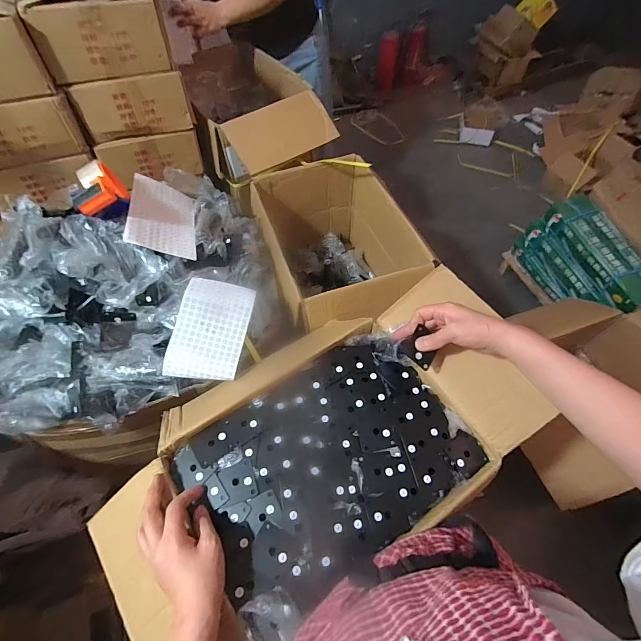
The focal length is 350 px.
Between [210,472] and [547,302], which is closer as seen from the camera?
[210,472]

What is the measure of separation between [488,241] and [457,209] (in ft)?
0.887

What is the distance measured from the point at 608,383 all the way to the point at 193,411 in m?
0.580

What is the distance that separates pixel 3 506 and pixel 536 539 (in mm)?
1426

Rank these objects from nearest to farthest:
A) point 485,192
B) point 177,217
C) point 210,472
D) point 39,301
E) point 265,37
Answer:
point 210,472, point 39,301, point 177,217, point 265,37, point 485,192

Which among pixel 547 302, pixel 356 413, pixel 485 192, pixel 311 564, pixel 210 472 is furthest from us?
pixel 485 192

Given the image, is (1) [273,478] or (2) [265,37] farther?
(2) [265,37]

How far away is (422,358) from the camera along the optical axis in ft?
1.767

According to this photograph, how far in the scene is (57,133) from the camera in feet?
2.521

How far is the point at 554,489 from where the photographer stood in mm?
1013

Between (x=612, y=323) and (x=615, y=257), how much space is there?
241 mm

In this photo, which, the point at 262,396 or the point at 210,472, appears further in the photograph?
the point at 262,396

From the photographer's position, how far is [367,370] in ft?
1.966

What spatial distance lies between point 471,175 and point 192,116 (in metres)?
1.676

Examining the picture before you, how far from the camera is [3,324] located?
61.9 centimetres

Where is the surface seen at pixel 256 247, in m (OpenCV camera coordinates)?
(-0.153, -0.175, 0.849)

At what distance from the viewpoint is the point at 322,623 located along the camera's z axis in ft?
1.209

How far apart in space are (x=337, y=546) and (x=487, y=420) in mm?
285

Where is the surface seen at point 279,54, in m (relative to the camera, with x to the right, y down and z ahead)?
(-0.155, -1.000, 1.331)

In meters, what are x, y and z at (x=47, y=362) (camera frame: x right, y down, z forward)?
(-0.499, 0.077, 0.647)

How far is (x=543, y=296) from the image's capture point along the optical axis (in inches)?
63.44

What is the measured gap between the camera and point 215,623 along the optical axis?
15.10 inches

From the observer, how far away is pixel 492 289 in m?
1.846
